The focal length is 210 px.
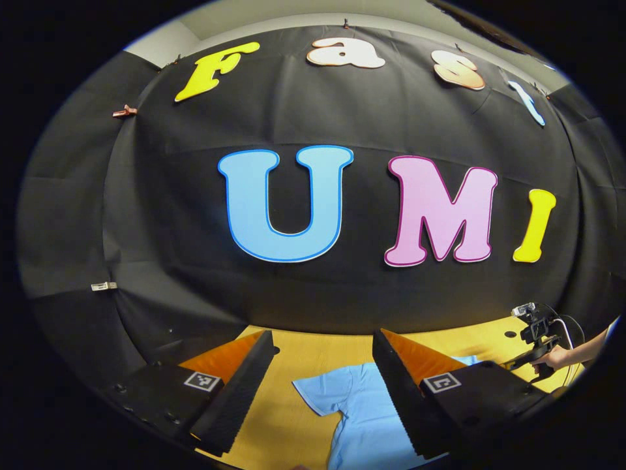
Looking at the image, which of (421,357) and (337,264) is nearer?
(421,357)

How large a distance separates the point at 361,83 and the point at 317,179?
341 mm

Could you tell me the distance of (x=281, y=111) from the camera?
43.6cm

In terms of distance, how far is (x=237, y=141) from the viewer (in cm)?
45.8

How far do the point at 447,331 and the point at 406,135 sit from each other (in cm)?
72.8

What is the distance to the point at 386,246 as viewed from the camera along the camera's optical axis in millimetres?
482

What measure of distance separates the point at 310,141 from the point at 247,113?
0.20 m

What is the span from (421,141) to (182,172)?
2.083 feet

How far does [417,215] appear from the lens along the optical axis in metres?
0.45

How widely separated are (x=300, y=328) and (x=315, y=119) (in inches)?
26.88

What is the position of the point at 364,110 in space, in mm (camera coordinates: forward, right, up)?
(419, 118, 346)

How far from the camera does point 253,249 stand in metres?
0.51

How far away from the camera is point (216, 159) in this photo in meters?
0.47

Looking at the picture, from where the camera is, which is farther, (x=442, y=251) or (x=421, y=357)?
(x=442, y=251)

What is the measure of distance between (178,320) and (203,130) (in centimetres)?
69.2

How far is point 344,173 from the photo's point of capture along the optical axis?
1.485 ft

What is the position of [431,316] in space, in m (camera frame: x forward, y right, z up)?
(0.539, 0.366, -0.290)

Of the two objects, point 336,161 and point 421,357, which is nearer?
point 421,357

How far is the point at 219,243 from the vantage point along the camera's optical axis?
1.743 ft

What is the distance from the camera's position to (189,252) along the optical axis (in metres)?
0.55

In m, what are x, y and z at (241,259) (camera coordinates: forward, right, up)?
(0.538, -0.191, -0.073)
